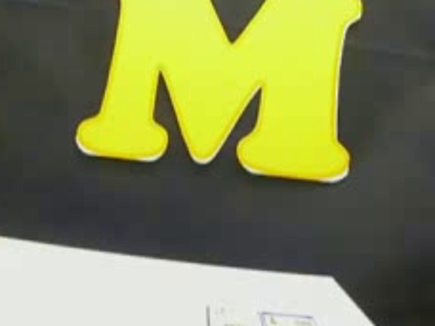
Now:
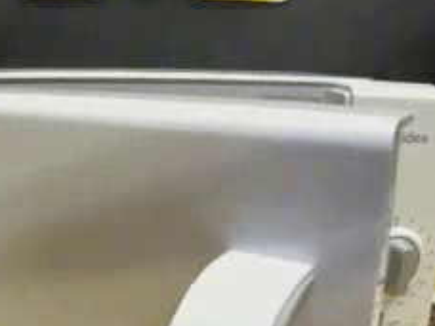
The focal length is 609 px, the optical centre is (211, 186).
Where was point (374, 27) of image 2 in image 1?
[428, 211]
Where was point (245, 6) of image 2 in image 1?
[297, 184]
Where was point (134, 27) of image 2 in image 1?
[187, 198]
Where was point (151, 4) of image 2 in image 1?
[206, 176]
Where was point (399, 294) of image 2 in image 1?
out of view
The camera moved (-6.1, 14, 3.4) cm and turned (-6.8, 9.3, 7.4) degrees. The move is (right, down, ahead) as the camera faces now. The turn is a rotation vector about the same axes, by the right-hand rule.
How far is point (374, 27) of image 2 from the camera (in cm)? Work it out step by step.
Match in image 1: (428, 211)
Lens distortion: too large to triangulate
Estimated depth ≈ 73.2 cm
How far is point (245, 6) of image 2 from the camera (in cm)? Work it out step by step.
Match in image 1: (297, 184)
Lens distortion: too large to triangulate
Estimated depth ≈ 70.5 cm
